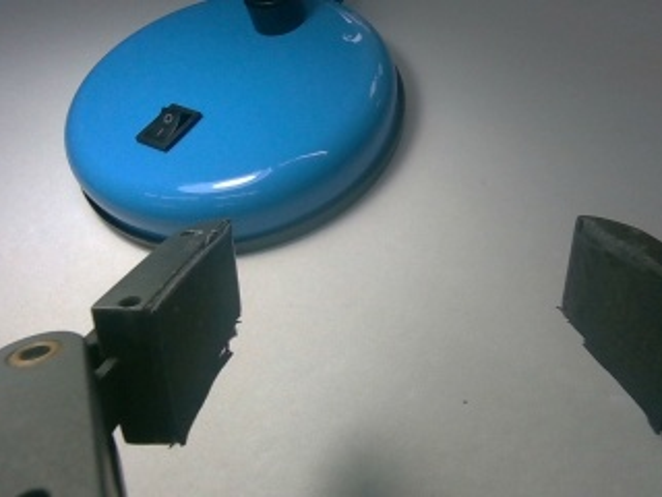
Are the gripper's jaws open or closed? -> The gripper's jaws are open.
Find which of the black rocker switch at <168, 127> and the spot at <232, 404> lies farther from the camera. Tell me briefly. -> The black rocker switch at <168, 127>, by depth.
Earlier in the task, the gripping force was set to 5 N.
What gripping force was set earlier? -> 5 N
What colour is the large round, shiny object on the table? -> Blue
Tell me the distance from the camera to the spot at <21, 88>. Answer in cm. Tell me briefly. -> Close to 24.8 cm.
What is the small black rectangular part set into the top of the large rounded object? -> A rocker switch
